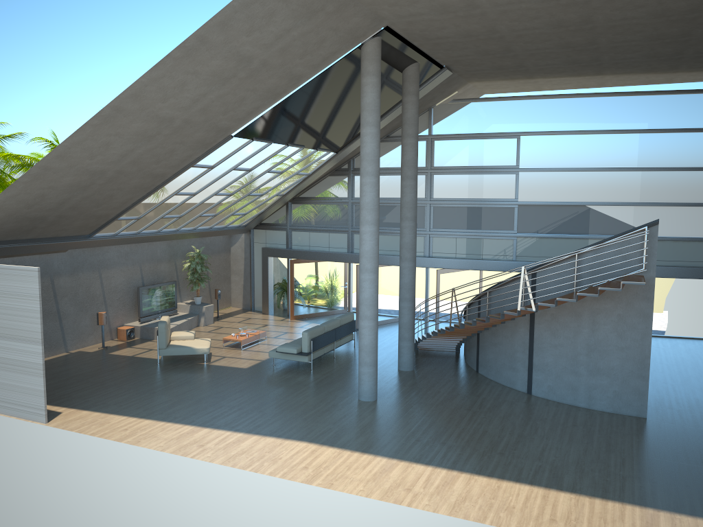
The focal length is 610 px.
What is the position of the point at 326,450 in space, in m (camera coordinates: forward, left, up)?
(9.63, 0.40, -2.96)

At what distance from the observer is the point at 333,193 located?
62.5 feet

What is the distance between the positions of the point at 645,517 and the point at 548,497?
117 cm

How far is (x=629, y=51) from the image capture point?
13.0 m

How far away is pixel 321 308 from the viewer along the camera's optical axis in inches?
805

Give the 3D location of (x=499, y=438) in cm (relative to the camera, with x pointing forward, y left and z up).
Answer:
(1015, -247, -292)

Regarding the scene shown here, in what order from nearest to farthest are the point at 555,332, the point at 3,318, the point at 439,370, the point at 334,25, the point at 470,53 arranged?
the point at 334,25, the point at 3,318, the point at 555,332, the point at 470,53, the point at 439,370

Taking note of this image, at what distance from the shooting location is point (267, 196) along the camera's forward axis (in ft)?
59.8

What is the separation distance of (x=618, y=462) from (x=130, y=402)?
8755mm

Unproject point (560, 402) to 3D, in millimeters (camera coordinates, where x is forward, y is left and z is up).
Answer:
(11954, -4104, -2730)

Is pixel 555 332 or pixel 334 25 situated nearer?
pixel 334 25

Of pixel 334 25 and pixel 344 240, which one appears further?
pixel 344 240

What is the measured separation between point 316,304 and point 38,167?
37.0 ft

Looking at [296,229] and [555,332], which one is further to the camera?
[296,229]

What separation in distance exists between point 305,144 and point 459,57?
4.24 m

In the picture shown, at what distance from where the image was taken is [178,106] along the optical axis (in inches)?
409

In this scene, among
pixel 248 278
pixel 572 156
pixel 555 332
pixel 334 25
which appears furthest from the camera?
pixel 248 278

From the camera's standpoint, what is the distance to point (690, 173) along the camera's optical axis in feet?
50.7

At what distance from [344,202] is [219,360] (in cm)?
652

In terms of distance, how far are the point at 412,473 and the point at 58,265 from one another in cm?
1077

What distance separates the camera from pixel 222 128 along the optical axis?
12.1m

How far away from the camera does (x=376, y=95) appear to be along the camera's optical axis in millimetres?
11353

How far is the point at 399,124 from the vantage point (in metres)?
17.5
